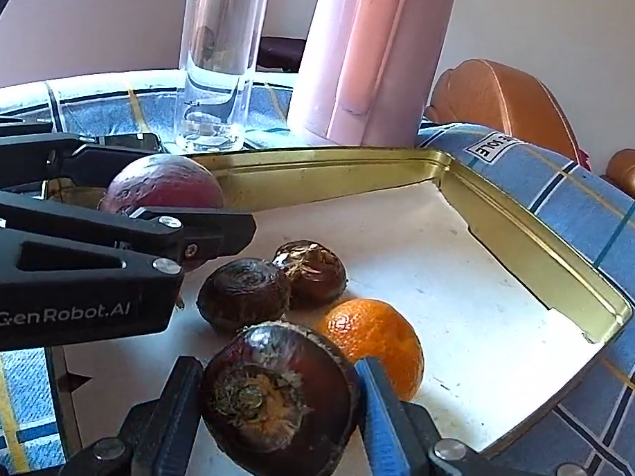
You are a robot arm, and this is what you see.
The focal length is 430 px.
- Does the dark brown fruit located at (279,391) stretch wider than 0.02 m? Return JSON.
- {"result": true}
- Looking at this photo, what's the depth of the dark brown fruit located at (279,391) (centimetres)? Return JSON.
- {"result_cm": 9.8}
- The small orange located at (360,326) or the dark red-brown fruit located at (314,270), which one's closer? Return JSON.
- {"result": "small orange"}
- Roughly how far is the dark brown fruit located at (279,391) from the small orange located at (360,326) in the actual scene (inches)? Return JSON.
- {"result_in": 2.6}
